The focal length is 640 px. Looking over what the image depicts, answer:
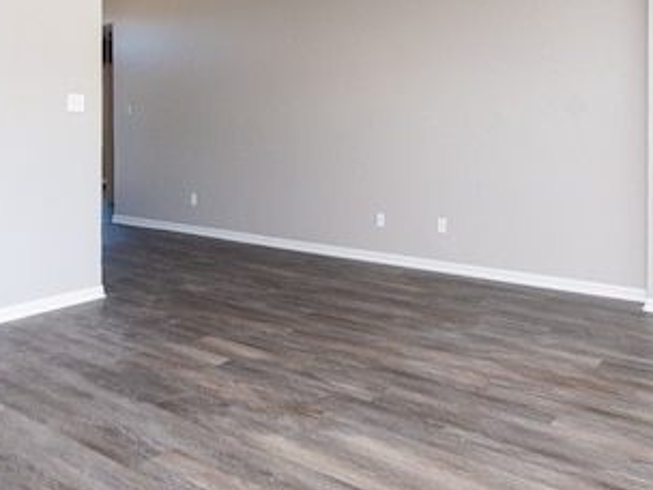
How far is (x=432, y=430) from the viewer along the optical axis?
255 centimetres

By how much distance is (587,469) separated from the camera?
2247 millimetres

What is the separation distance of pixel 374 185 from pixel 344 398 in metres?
2.96

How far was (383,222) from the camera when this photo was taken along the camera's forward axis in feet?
18.2

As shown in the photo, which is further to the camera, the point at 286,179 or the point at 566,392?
the point at 286,179

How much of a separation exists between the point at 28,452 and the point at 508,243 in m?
3.51

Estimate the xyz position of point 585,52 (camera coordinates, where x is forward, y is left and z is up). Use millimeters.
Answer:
(4282, -1811, 1347)

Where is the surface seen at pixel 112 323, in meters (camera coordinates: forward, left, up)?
(3.95, 1.27, -0.45)

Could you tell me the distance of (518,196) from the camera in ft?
15.5

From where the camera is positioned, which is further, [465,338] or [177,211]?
[177,211]

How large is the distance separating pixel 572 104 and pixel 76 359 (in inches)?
139

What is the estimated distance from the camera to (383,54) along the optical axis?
209 inches

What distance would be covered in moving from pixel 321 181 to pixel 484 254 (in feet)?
5.60

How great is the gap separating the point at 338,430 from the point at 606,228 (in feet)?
9.01

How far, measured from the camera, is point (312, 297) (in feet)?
14.8

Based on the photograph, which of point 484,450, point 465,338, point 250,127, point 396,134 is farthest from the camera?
point 250,127

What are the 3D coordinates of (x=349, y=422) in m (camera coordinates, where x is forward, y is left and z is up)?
(2.64, -0.09, -0.69)

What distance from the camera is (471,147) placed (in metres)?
4.92

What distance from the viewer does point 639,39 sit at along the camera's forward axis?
405 centimetres

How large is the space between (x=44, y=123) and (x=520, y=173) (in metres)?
3.31

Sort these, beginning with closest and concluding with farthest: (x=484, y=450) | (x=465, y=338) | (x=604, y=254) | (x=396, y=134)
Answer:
1. (x=484, y=450)
2. (x=465, y=338)
3. (x=604, y=254)
4. (x=396, y=134)

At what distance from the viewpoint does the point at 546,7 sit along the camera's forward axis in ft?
14.4

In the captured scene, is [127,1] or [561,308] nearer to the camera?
[561,308]
